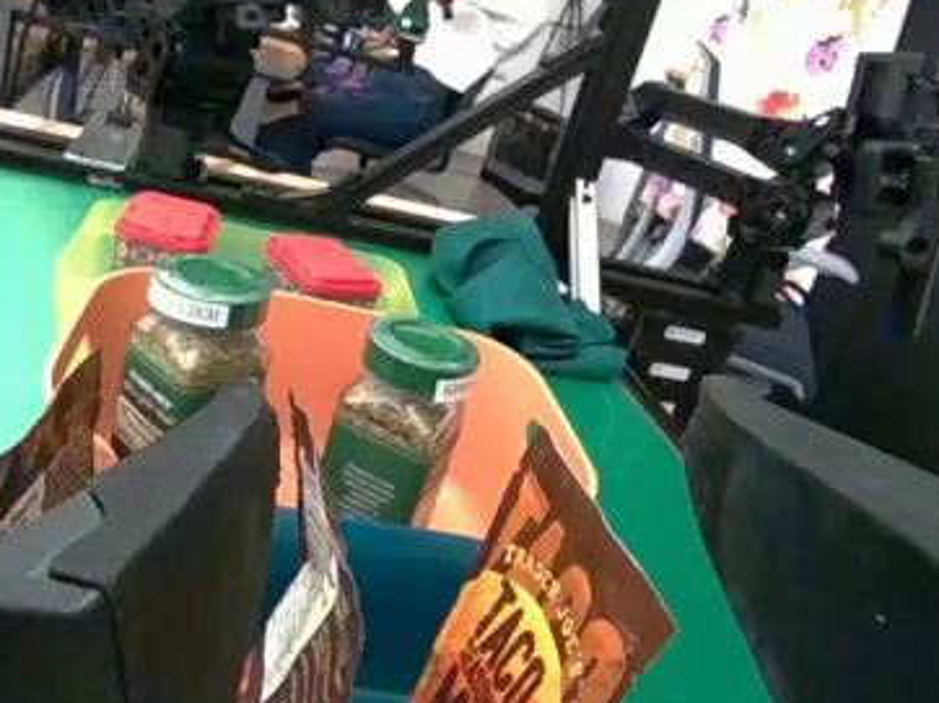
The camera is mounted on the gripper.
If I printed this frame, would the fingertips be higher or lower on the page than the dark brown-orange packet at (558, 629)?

Higher

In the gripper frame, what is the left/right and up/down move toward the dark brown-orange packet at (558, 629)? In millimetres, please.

Right: 28 mm, then down: 97 mm

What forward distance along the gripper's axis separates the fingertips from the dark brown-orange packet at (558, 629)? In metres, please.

0.07 m

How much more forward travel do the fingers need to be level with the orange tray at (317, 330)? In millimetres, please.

292 mm

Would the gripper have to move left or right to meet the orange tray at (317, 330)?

Left

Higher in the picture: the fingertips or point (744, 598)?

The fingertips

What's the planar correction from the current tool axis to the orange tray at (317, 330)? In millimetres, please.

Left: 54 mm, then down: 114 mm

